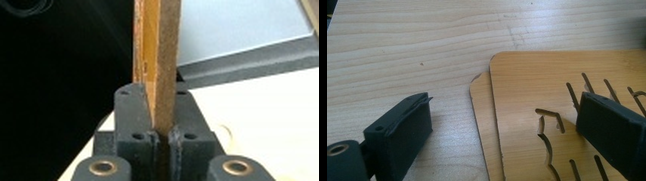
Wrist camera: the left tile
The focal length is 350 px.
### Is it the surface at (194, 125) or the surface at (196, 19) that's closer to the camera?
surface at (194, 125)

### In terms of depth, which comes first from the camera: the surface at (199, 146) or the surface at (307, 61)?
surface at (199, 146)

### What's the depth of the surface at (95, 117) in this frame? (in feet) Leave out the unit.
5.7

### Range to the surface at (206, 29)? (in feet) Leave out the unit.
5.8

